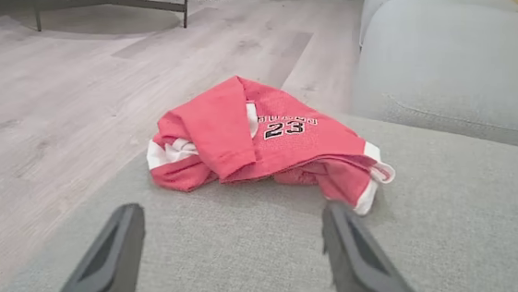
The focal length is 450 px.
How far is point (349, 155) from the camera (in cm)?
35.2
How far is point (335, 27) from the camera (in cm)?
268.4
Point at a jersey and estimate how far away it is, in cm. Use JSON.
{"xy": [268, 144], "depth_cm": 39.0}
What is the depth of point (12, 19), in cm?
226.1
